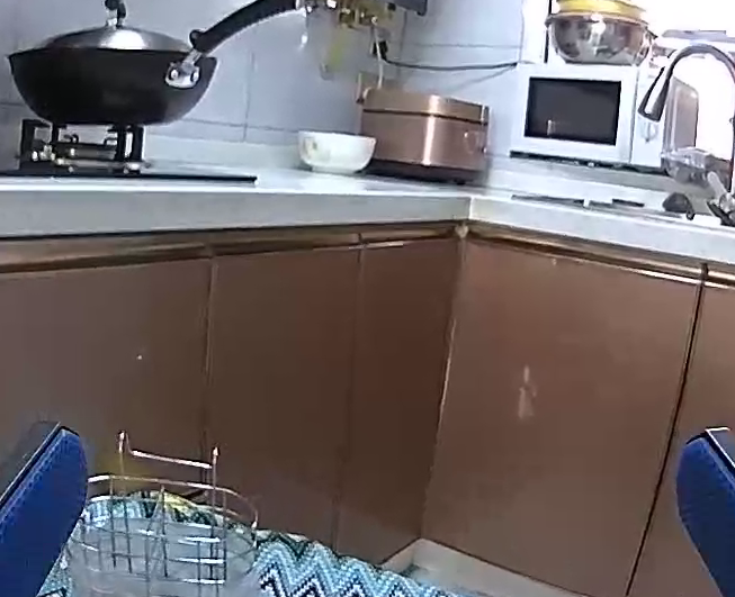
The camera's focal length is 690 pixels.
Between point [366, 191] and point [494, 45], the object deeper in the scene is point [494, 45].
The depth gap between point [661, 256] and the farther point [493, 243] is 0.18 meters.
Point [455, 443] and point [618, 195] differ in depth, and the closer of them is point [455, 443].
